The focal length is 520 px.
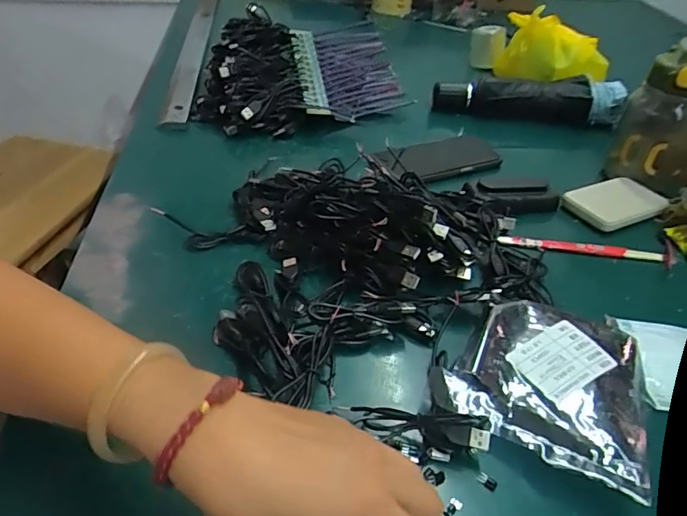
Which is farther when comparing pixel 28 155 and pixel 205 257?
pixel 28 155

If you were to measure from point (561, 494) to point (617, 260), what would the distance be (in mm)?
289

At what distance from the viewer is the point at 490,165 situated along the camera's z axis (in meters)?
0.652

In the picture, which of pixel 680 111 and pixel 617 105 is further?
pixel 617 105

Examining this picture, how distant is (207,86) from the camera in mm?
746

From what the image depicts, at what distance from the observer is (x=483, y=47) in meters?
0.906

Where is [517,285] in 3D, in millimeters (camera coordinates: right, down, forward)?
(156, 24, 466)

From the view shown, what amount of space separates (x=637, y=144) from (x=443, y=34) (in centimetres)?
60.2

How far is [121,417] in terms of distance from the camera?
247 millimetres

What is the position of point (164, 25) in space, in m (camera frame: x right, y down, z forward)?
(-0.450, -0.586, 1.312)

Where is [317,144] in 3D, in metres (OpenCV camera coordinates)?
(-0.034, -0.149, 0.685)

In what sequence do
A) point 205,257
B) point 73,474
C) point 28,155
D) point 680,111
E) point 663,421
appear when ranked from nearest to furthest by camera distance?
point 73,474 < point 663,421 < point 205,257 < point 680,111 < point 28,155

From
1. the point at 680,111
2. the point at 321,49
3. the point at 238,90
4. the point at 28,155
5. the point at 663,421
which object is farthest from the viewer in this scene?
the point at 28,155

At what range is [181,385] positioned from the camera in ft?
0.832

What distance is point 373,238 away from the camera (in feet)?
1.517

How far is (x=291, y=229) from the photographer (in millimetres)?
505

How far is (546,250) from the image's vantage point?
53.6 cm

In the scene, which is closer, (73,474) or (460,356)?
(73,474)

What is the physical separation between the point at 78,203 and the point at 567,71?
0.863 m

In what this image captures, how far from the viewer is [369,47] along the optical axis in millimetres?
740

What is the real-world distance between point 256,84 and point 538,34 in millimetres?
437

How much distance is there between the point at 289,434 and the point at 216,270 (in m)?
0.254

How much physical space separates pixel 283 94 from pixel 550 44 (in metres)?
0.407
